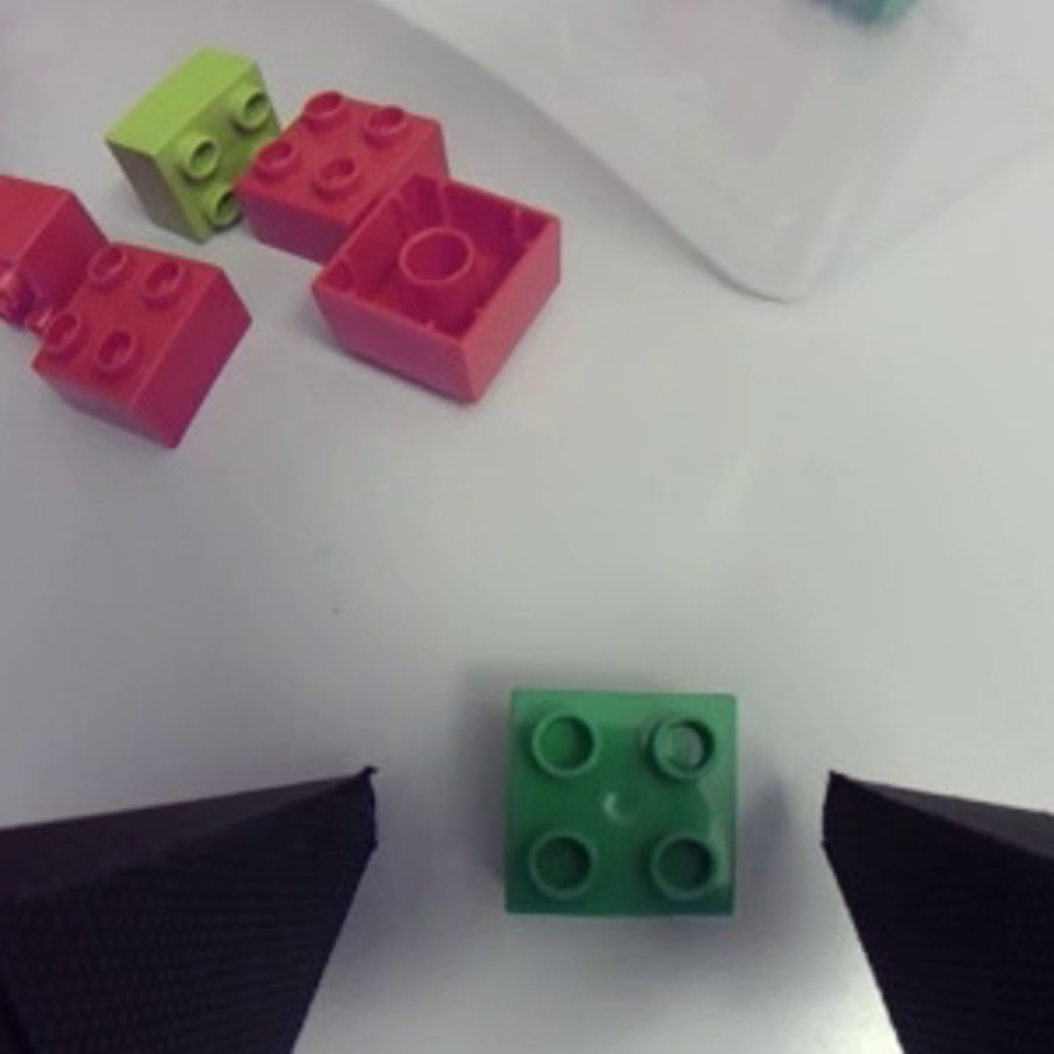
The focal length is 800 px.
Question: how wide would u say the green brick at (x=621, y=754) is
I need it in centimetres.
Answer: 3.0 centimetres

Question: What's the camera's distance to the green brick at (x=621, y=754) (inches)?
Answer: 4.2 inches

